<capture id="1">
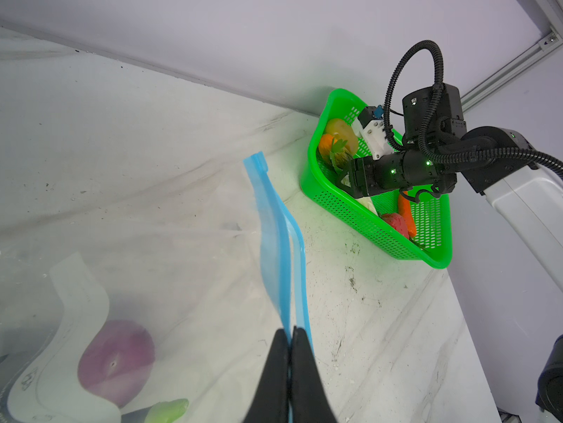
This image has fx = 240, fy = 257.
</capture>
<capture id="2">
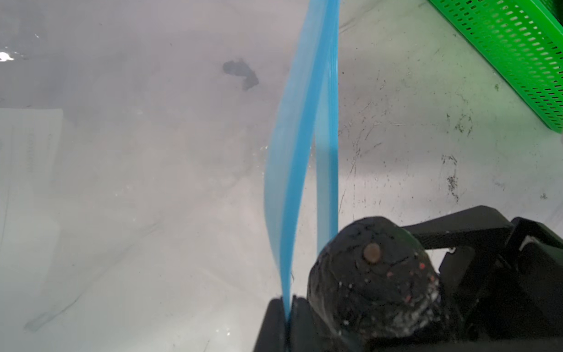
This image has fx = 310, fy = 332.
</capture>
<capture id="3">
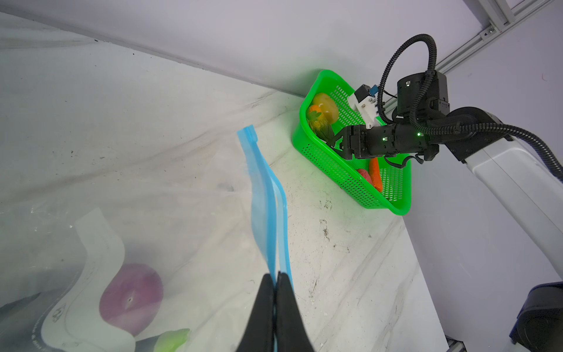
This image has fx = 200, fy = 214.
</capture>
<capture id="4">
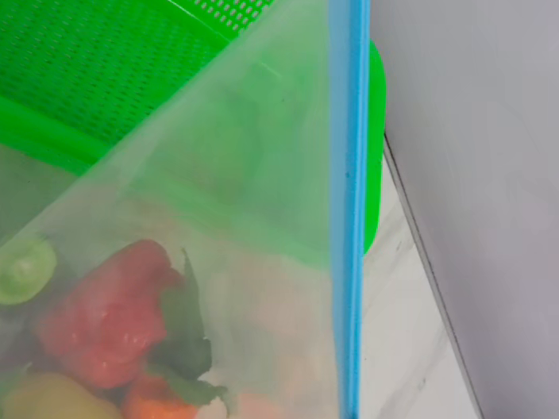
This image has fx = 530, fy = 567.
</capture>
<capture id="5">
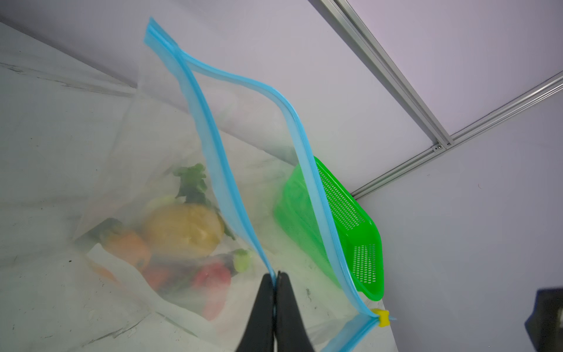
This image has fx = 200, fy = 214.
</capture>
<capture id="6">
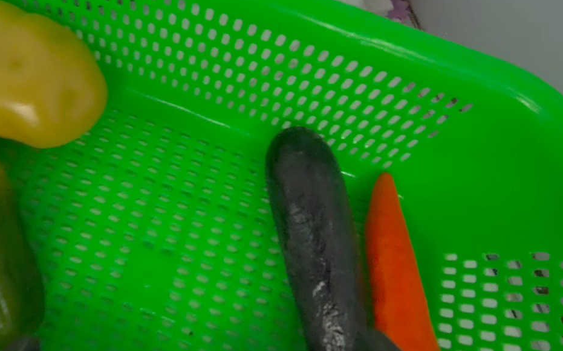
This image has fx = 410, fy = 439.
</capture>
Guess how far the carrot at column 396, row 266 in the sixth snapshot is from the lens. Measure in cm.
Depth: 24.4 cm.
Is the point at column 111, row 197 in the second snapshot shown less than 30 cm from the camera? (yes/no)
yes
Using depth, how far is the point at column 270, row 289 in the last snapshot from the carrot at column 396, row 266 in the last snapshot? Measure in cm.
Roughly 6.9 cm.
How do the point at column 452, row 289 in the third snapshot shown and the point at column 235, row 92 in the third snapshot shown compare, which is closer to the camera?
That would be the point at column 235, row 92 in the third snapshot shown.
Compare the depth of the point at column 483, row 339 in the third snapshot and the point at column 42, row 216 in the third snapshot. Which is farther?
The point at column 483, row 339 in the third snapshot, I'd say.
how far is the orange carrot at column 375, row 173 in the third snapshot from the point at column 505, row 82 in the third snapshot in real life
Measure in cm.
38.6 cm
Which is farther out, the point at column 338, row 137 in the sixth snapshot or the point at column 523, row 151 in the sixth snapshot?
It's the point at column 338, row 137 in the sixth snapshot.
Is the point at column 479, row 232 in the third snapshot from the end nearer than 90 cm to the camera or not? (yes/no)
yes
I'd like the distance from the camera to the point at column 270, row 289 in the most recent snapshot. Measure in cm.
Approximately 24.9 cm.
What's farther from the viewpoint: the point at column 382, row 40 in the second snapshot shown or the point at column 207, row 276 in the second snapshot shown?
The point at column 382, row 40 in the second snapshot shown sits farther back.
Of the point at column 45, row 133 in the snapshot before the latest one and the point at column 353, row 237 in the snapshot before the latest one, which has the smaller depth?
The point at column 45, row 133 in the snapshot before the latest one is nearer the lens.
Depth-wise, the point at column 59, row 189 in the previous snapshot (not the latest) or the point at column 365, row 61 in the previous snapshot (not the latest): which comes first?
That's the point at column 59, row 189 in the previous snapshot (not the latest).
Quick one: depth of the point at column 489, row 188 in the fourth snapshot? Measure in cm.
62.9 cm or so.
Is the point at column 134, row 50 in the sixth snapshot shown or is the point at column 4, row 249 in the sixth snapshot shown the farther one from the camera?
That would be the point at column 134, row 50 in the sixth snapshot shown.
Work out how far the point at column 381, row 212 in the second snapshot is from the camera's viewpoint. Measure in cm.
Maybe 30.6 cm.
